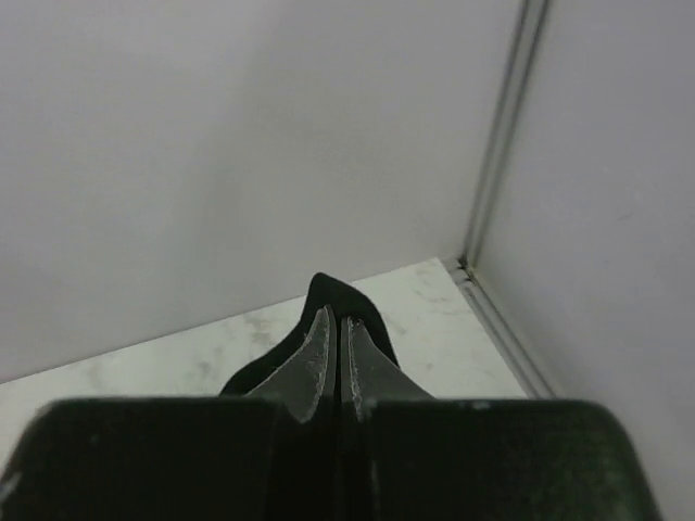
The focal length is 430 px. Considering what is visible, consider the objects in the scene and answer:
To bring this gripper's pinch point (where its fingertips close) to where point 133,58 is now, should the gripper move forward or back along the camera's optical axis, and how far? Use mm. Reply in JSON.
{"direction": "forward", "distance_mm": 264}

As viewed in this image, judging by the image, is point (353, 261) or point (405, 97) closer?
point (405, 97)

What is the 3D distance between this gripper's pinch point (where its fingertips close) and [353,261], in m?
0.586

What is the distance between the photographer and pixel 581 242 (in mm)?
527

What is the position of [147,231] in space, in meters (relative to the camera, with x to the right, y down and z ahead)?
(-0.263, -0.040, 0.561)

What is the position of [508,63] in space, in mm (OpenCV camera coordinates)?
(210, -254, 541)

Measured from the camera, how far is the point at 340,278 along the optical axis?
0.758m

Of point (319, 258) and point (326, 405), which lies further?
point (319, 258)

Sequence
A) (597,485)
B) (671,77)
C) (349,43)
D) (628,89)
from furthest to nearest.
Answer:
(349,43)
(628,89)
(671,77)
(597,485)

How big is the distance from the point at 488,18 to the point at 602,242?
29.6 centimetres

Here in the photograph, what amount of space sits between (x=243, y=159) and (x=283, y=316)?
0.302 m

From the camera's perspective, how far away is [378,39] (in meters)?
0.476

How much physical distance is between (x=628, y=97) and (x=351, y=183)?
1.112ft

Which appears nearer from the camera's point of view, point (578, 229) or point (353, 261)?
point (578, 229)

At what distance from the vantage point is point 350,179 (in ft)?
1.989

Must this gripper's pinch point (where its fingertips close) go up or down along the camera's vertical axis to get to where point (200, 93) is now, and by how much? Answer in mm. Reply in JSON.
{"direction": "up", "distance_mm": 203}

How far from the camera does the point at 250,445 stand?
32 mm

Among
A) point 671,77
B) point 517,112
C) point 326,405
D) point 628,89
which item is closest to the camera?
point 326,405

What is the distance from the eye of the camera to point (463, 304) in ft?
2.396

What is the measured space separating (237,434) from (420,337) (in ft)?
2.238

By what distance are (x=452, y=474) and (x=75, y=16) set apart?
0.487m

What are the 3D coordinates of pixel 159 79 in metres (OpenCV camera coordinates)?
(-0.192, -0.188, 0.435)

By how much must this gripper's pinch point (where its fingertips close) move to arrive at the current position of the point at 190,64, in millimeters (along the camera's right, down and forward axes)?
(-158, -224, 285)

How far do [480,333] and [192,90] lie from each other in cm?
54.3

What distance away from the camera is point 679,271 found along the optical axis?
413 millimetres

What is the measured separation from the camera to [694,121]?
0.363 m

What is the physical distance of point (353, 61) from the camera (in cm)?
48.5
